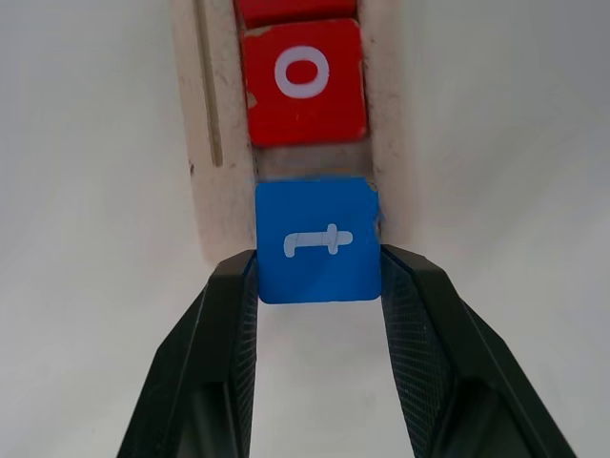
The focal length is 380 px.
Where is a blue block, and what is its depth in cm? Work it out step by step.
Position in the image: (318, 252)
Edges: (316, 181), (320, 301)
Size in pixels = √((320 - 316)² + (301 - 181)²) = 120 px
True size ≈ 3.0 cm
Depth = focal length × true size / size in pixels = 380 × 3.0 / 120 = 9.5 cm
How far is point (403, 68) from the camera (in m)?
0.110
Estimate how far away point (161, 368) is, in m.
0.061
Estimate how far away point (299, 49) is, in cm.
10.6
